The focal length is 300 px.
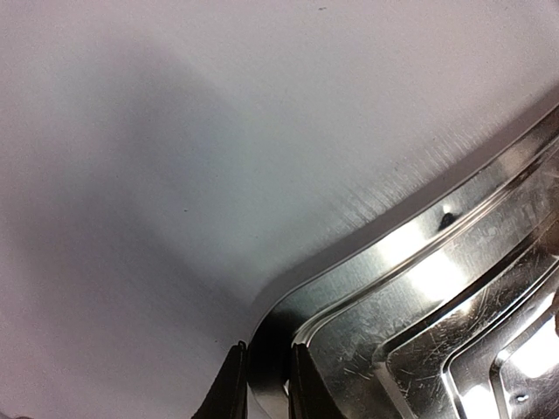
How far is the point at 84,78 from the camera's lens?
3.98 inches

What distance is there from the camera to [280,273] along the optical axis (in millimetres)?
99

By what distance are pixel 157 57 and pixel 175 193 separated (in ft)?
0.175

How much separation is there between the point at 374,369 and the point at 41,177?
0.529 feet

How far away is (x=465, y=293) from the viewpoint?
0.309ft

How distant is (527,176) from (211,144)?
125 millimetres

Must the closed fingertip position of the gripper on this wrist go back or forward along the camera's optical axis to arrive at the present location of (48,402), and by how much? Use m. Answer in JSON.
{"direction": "forward", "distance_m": 0.021}

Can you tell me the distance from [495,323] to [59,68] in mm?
222

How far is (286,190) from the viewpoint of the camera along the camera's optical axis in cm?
9.8

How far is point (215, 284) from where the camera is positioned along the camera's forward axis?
0.332 feet

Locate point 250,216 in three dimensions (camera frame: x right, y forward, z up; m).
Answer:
(-0.007, 0.099, -0.004)

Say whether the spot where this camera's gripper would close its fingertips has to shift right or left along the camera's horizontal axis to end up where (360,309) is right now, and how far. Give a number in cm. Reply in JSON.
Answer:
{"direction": "right", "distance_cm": 3.0}

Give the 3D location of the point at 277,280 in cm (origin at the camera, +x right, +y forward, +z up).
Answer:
(0.2, 9.9, -2.6)

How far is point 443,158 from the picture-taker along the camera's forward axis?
93 mm

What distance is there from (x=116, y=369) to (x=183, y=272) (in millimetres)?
63

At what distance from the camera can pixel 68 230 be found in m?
0.105

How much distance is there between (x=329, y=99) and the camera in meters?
0.095

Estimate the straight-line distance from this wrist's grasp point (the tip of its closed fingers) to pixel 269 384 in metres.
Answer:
0.014

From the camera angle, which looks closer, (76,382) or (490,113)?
(490,113)

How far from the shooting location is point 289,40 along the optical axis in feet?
0.311

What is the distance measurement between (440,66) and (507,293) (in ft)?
0.314

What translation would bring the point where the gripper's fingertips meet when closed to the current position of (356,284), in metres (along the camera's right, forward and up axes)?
(0.028, 0.000, 0.025)

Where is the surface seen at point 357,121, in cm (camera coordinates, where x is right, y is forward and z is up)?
(2.9, 9.5, 2.8)
